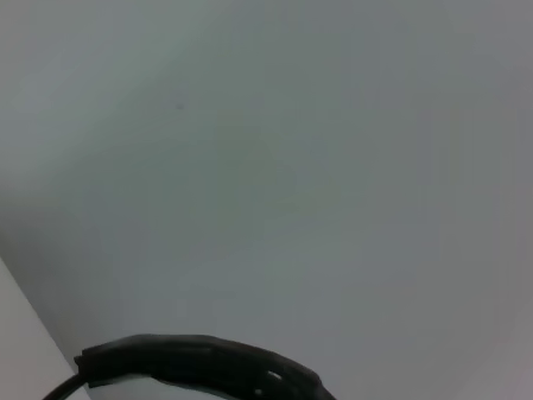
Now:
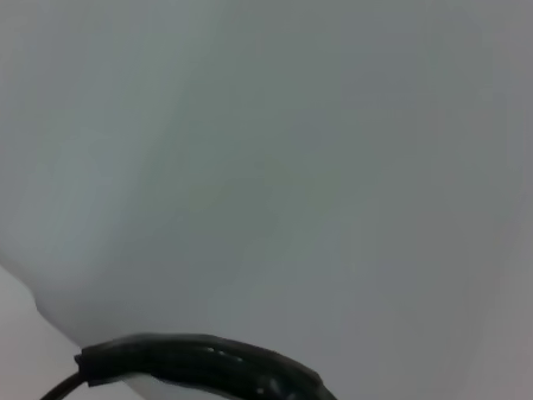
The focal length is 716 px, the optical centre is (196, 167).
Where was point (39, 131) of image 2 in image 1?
[35, 6]
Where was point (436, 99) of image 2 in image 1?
[486, 173]
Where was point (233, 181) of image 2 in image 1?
[231, 159]
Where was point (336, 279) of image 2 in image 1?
[301, 308]
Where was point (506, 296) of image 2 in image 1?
out of view
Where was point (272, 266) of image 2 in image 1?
[239, 266]
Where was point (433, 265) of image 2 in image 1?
[408, 340]
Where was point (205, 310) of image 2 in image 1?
[151, 278]
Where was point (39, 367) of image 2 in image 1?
out of view
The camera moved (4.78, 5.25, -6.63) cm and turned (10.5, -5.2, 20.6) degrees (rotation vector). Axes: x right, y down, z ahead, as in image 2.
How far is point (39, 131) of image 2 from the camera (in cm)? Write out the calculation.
Same point in image 1: (35, 6)
Lens distortion: small
With the camera's turn undone = (35, 6) rotated by (-10.5, 5.2, -20.6) degrees = (81, 192)
Parallax in y = 192 - 131 = 61 px
Pixels from centre = 192 - 167 = 25 px
Depth = (focal length · move down - pixels from centre · move ahead) / parallax = (716 · 5.25 - 25 · (-6.63)) / 61 = (3759 - (-165.75)) / 61 = 3924.75 / 61 = 64.3 cm
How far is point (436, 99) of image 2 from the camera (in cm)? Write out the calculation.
Same point in image 1: (486, 173)
Lens distortion: small
With the camera's turn undone = (486, 173) rotated by (-10.5, 5.2, -20.6) degrees = (572, 186)
Parallax in x = 572 - 436 = 136 px
Pixels from centre = 572 - 196 = 376 px
Depth = (focal length · move right - pixels from centre · move ahead) / parallax = (716 · 4.78 - 376 · (-6.63)) / 136 = (3422.48 - (-2492.88)) / 136 = 5915.36 / 136 = 43.5 cm
